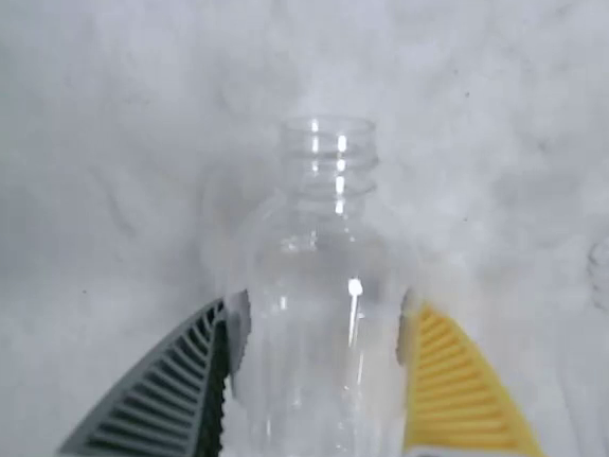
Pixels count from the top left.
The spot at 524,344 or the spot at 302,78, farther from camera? spot at 524,344
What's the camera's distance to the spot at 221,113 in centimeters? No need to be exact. 11
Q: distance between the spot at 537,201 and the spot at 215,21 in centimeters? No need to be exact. 9
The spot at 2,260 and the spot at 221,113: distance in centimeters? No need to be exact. 7
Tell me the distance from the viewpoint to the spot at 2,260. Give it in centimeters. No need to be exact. 12
